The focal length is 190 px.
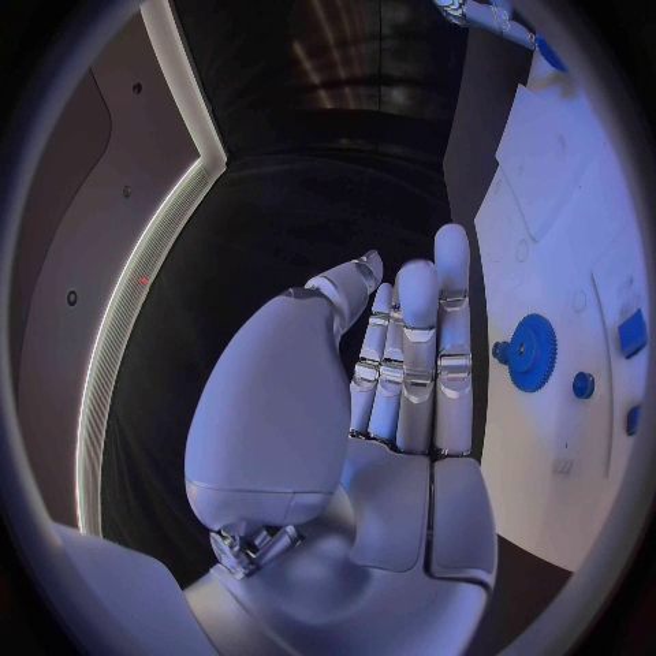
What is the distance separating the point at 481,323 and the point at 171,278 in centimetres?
136.8

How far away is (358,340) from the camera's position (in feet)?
1.971

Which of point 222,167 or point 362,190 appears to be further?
point 222,167

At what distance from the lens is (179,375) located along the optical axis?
2.234 ft

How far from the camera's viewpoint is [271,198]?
2.921 feet

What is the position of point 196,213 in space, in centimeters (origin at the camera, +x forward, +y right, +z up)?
(101.8, -94.7, 65.5)

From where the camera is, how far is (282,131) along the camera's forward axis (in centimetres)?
92.3

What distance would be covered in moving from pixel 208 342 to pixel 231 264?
31.5cm

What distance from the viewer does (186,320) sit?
75.6 cm

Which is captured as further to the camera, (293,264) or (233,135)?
(233,135)

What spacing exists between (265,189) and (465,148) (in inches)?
39.13

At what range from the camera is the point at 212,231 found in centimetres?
90.9

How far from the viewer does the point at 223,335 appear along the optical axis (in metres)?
0.701

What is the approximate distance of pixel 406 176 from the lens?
0.793 m

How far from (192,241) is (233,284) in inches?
21.13

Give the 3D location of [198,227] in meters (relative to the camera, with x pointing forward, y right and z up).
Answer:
(0.954, -0.844, 0.525)

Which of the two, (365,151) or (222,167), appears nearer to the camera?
(365,151)
